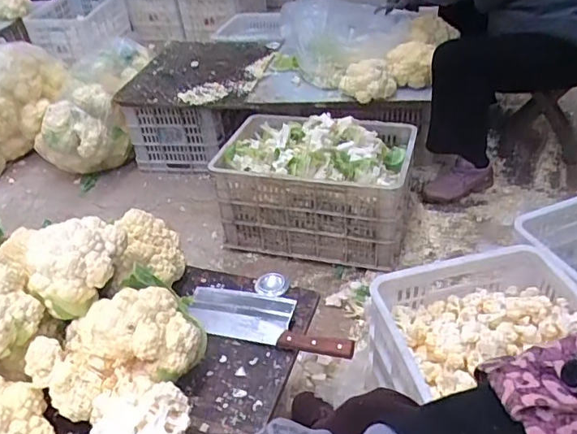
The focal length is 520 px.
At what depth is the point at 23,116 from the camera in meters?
2.138

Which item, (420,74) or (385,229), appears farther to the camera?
(420,74)

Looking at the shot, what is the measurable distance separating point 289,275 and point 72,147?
3.186ft

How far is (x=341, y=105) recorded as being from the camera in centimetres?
172.5

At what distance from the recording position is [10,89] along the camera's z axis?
208.8 centimetres

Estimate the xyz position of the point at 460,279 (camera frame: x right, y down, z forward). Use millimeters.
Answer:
(338, 122, 1013)

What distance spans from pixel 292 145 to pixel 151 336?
3.075ft

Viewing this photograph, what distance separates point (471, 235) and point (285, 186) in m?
0.597

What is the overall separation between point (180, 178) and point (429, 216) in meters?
0.946

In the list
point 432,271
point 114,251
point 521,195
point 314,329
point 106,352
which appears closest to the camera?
point 106,352

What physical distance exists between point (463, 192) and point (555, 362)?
144.1 centimetres

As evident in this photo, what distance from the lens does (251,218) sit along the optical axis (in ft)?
4.888

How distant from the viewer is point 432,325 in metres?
0.975

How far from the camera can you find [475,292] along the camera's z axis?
1.021 metres

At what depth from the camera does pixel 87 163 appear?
195.7 centimetres

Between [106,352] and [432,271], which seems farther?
[432,271]

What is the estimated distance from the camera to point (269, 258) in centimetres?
153.8

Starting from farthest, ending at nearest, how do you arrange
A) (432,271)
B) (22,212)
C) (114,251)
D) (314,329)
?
1. (22,212)
2. (314,329)
3. (432,271)
4. (114,251)

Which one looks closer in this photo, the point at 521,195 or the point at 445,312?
the point at 445,312

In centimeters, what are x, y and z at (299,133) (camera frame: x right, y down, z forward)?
(3.4, -26.5, 164.0)

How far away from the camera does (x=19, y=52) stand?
215.7 centimetres

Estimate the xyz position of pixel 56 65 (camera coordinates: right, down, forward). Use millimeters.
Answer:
(-1027, -670, 2283)

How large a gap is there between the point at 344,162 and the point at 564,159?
976 mm
